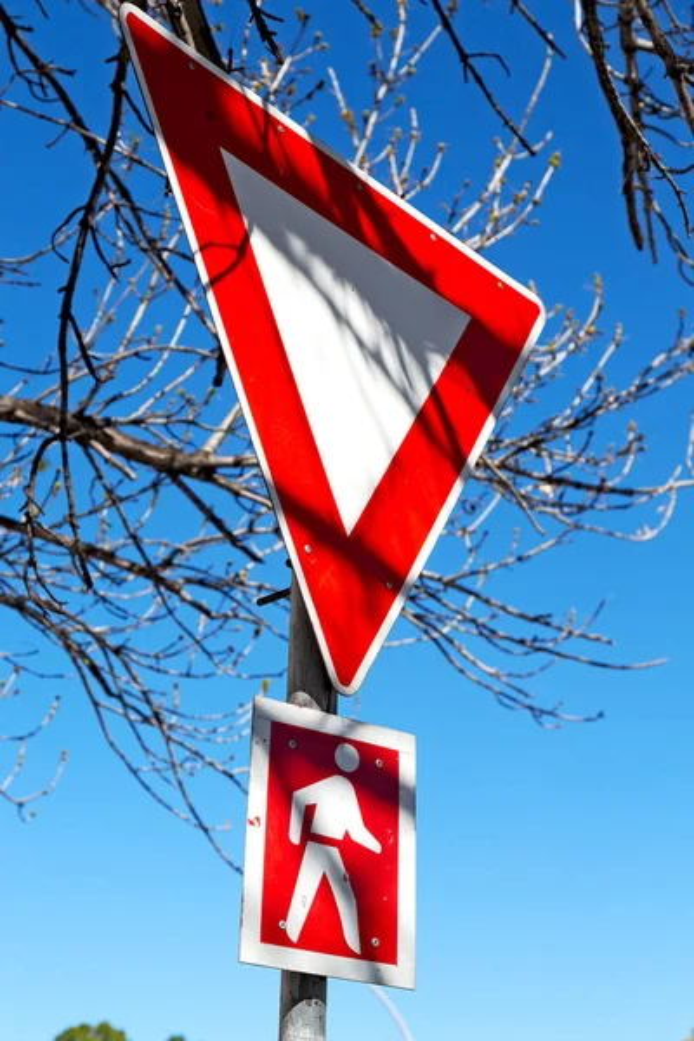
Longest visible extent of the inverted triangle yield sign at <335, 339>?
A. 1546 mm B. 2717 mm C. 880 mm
C.
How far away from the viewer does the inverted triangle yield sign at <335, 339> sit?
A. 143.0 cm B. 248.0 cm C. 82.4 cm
B.
